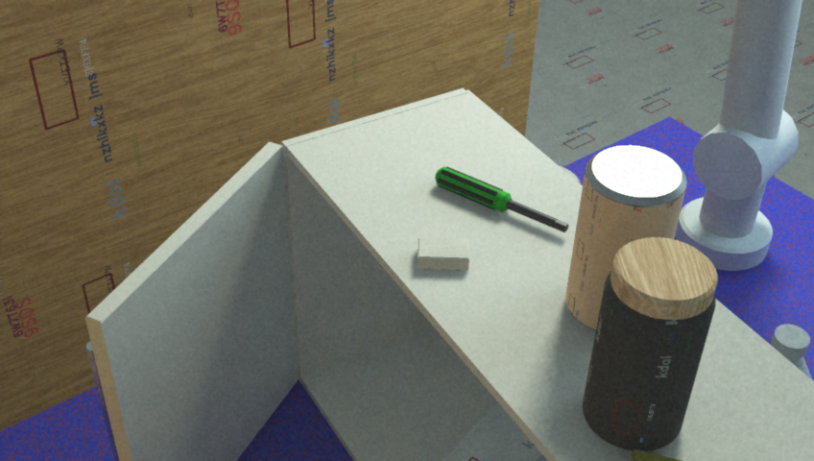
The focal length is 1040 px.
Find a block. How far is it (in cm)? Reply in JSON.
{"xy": [442, 254], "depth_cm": 78.3}
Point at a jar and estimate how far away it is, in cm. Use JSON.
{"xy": [649, 342], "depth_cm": 59.0}
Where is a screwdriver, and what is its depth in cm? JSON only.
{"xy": [490, 196], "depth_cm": 83.7}
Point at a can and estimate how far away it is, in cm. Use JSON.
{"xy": [618, 217], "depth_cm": 66.9}
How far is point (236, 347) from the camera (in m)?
0.945
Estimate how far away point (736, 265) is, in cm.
124.7
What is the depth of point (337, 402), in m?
1.069
